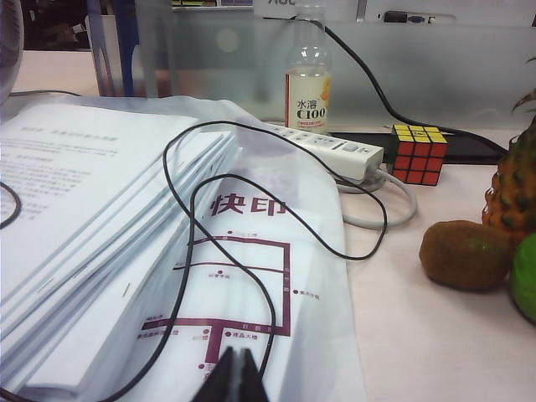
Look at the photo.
**Question:** Under 20 inches from my fingertips to the coloured cube?
**Answer:** Yes

**Question:** Where's the power strip relative to the claw, left or right?
**Answer:** right

**Question:** How far ahead of your fingertips is the power strip, counting only the way the gripper faces? I need it in inches. Leave out the unit.
**Answer:** 14.0

